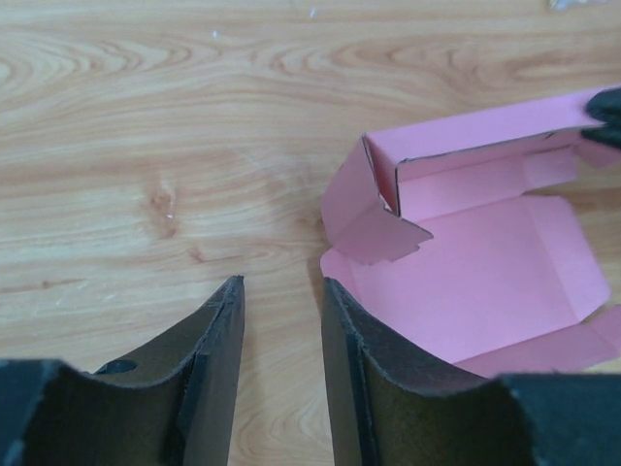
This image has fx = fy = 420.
Between point (297, 363) and point (557, 277), the greater distance from the camera belongs to point (557, 277).
Looking through the camera, point (344, 57) is about 26.5 cm away.
Relative to the camera, point (580, 31) sits at a depth of 30.1 cm.
Measured from the camera, point (604, 335) is 23.7 cm away.
Along the camera's viewing axis, point (113, 176) is 22.2 cm out.
The range from the camera to point (129, 287) is 20.8 cm.
